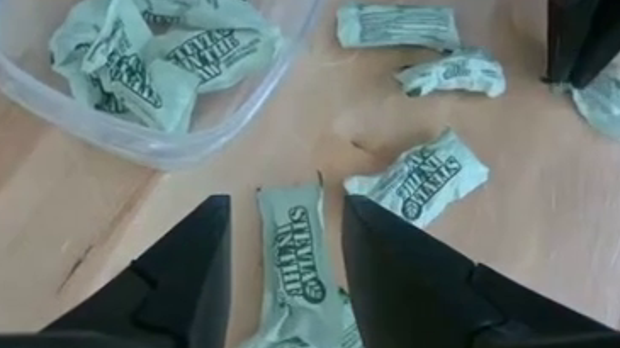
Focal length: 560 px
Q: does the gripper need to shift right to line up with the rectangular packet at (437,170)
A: yep
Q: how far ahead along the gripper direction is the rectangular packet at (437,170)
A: 9.9cm
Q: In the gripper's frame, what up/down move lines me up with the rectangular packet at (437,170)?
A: down: 3.3cm
